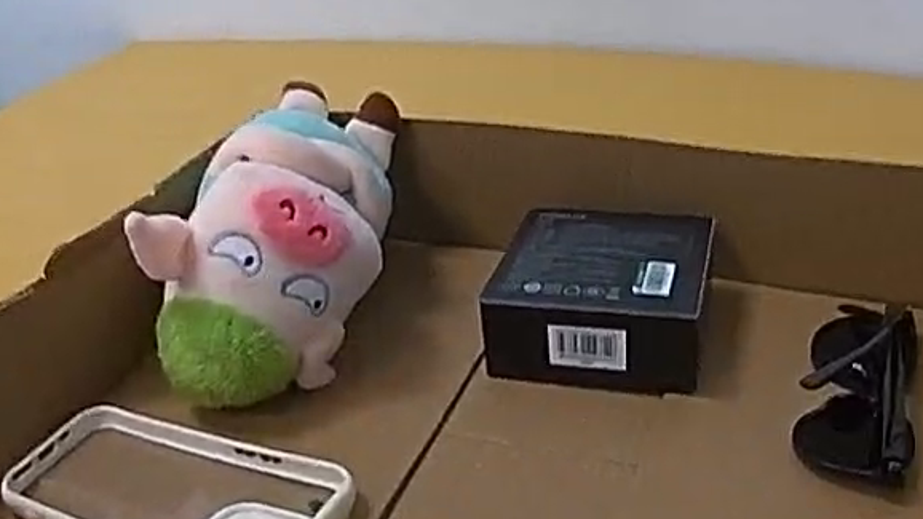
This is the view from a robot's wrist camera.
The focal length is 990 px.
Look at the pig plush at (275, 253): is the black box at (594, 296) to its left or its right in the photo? Right
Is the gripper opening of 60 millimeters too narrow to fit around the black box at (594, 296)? Yes
